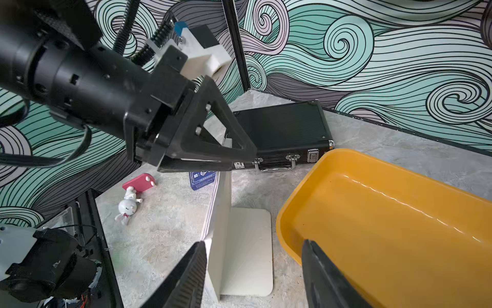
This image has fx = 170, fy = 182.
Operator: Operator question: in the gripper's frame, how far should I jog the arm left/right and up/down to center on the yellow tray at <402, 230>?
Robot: Go 276 mm right and 171 mm down.
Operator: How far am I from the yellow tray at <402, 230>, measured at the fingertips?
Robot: I estimate 363 mm.
